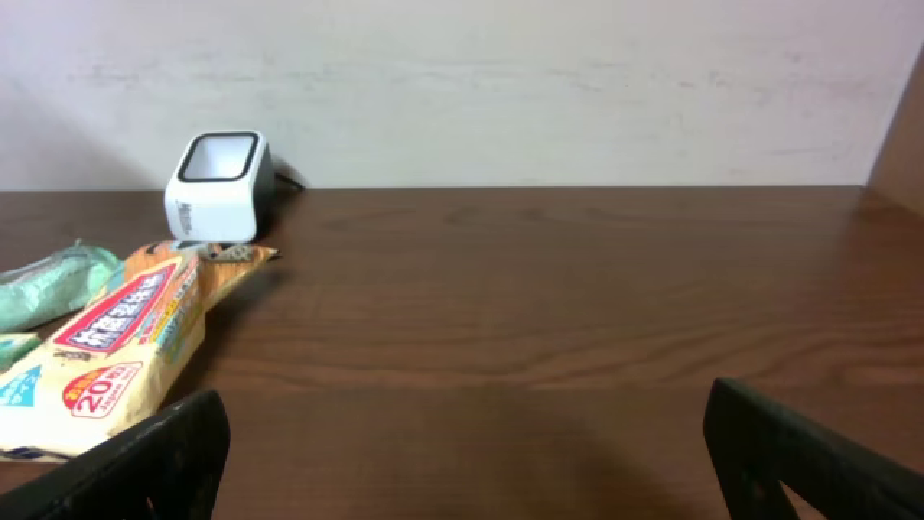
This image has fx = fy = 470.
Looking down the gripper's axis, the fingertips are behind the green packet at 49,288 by 0.25 m.
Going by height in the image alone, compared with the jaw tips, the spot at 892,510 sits lower.
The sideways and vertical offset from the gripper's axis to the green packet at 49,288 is 0.33 m left and 0.10 m down.
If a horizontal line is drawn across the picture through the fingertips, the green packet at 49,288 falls above it.
